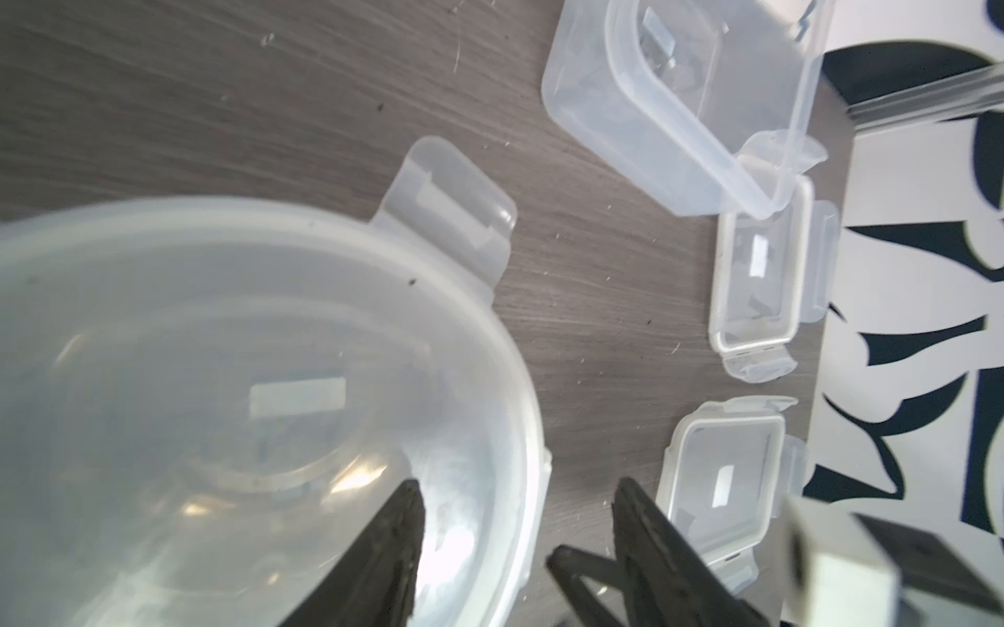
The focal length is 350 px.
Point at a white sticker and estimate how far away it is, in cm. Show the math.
Position in the image: (723, 484)
Opposite edges: (718, 507), (727, 465)
Span in the image = sqrt((727 - 718)**2 + (507 - 465)**2) = 43 px
True span ~ 4.1 cm
Depth = focal length * true span / span in the image = 350 * 4.1 / 43 = 33.4 cm
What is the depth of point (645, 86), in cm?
15.8
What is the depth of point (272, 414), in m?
0.150
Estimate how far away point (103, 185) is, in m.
0.118
